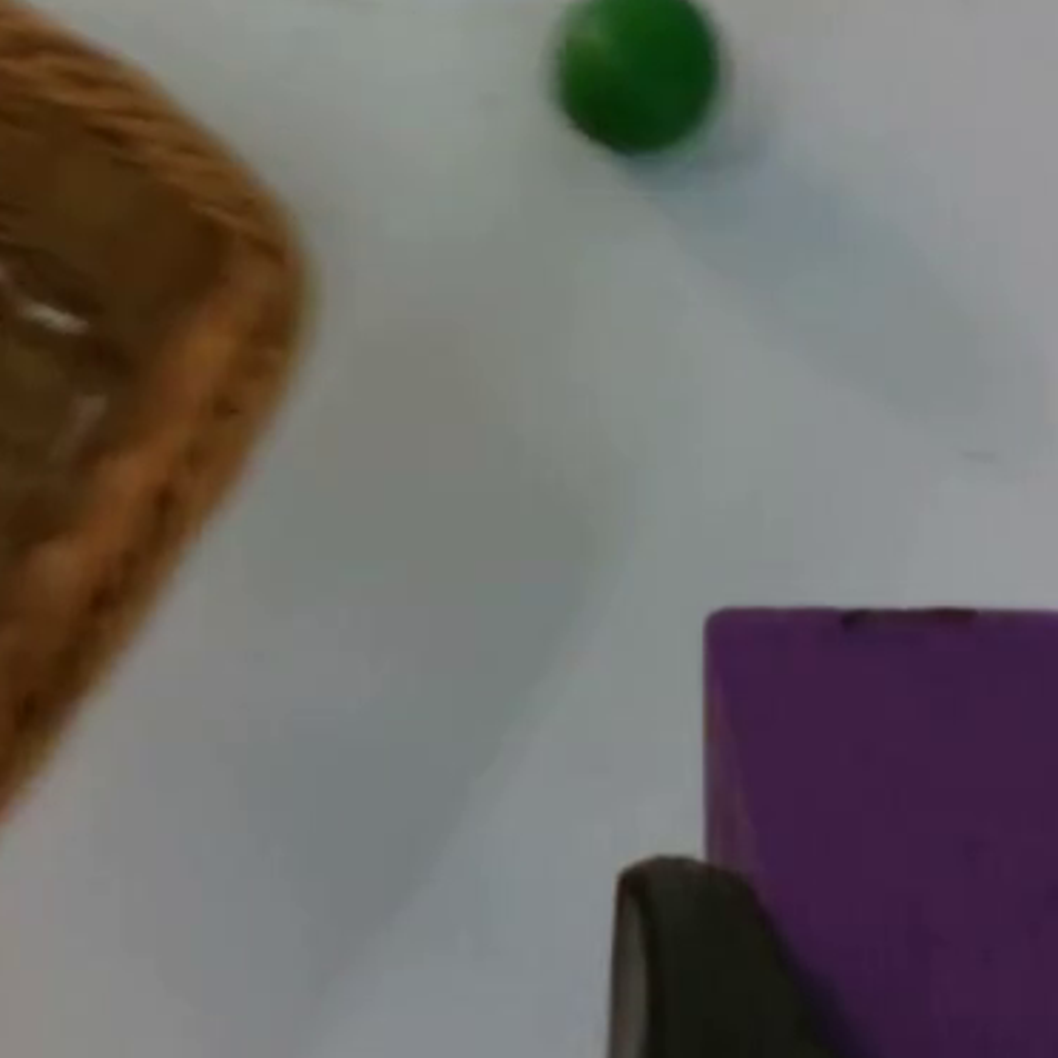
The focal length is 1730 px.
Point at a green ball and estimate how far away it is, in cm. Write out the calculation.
Location: (635, 63)
Endpoints: (556, 68), (720, 68)
Apparent span = 720 - 556 = 164 px
Physical span ~ 4.1 cm
Depth = focal length * physical span / apparent span = 1730 * 4.1 / 164 = 43.2 cm
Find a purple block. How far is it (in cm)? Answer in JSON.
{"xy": [948, 868], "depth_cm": 10.9}
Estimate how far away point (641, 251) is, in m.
0.461
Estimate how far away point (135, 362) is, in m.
0.438
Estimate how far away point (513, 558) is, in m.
0.439
